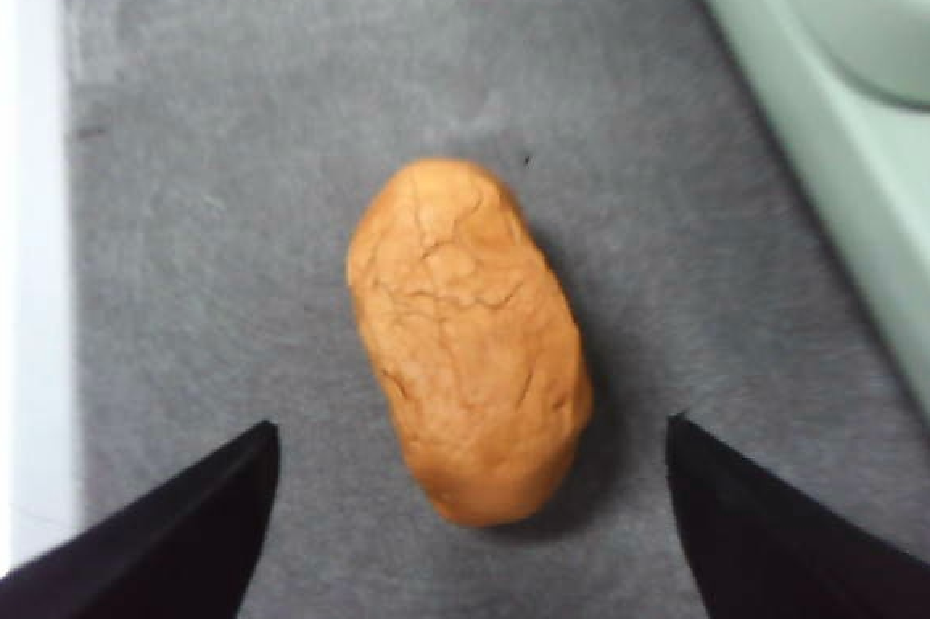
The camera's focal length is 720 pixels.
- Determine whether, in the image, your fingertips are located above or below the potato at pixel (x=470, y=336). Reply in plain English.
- The fingertips appear below the potato at pixel (x=470, y=336) in the image.
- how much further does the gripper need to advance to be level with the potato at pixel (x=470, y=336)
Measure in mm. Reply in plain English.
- The approach-axis offset between the TCP and the potato at pixel (x=470, y=336) is 38 mm.
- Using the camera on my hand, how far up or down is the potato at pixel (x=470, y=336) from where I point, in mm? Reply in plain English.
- To line the gripper up with the potato at pixel (x=470, y=336) in its own frame, it must move 1 mm up.
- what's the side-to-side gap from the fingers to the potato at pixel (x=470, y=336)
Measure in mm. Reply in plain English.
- Taken left-right from the claw, the potato at pixel (x=470, y=336) is located 1 mm to the left.
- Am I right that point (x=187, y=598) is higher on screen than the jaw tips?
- No.
